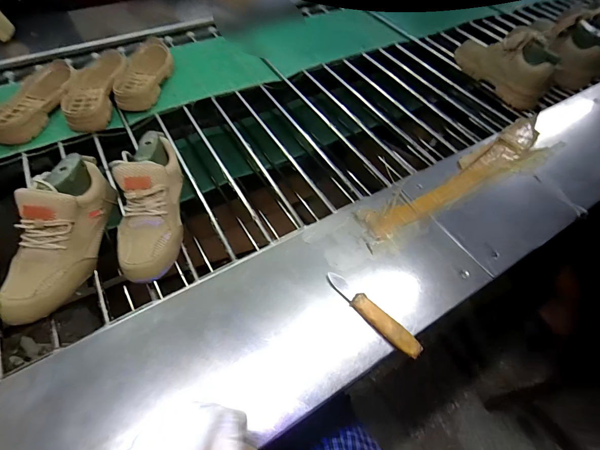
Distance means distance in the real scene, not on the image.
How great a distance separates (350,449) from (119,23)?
1.369 metres

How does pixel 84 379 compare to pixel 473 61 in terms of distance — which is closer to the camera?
pixel 84 379

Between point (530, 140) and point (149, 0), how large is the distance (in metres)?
1.246

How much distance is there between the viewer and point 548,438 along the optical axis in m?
0.994

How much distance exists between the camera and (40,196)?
0.474 m

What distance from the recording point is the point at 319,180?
117.2 cm

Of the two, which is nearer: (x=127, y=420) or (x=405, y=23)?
(x=127, y=420)

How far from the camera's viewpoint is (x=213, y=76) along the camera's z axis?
34.34 inches

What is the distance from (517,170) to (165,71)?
0.850 m

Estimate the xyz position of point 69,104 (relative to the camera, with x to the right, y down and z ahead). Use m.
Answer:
(-0.516, -0.269, 0.716)

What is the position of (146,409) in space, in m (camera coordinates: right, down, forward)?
(-0.189, 0.227, 0.395)

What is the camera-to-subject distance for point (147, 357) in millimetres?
427

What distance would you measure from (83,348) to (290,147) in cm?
93.6

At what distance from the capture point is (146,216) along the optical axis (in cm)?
51.1

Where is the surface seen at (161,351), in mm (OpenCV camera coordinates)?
(-187, 171, 432)

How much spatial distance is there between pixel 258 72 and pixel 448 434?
123.6 centimetres

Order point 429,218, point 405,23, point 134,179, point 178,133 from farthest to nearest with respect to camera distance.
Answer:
1. point 405,23
2. point 178,133
3. point 429,218
4. point 134,179

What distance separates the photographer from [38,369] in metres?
0.407

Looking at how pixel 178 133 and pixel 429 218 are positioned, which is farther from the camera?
pixel 178 133

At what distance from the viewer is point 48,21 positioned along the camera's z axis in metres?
1.002

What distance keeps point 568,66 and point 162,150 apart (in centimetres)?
105.0

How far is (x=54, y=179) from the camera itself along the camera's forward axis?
1.633 feet

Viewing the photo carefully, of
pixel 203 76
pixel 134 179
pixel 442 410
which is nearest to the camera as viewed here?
pixel 134 179
